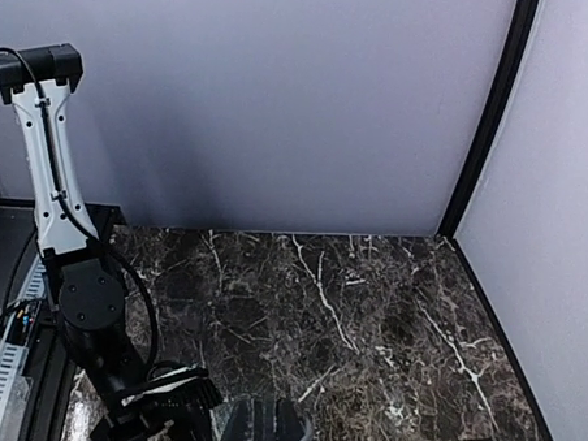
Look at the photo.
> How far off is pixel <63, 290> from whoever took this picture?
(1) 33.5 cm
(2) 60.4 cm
(1) 33.5 cm
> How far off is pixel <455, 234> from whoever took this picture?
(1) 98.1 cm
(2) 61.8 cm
(1) 98.1 cm
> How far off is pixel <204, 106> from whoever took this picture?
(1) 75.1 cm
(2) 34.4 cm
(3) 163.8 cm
(1) 75.1 cm
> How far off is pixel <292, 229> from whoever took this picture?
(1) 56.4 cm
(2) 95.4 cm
(2) 95.4 cm
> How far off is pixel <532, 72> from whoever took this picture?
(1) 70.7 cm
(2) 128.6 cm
(1) 70.7 cm
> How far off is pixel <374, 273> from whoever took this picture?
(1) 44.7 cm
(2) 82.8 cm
(2) 82.8 cm
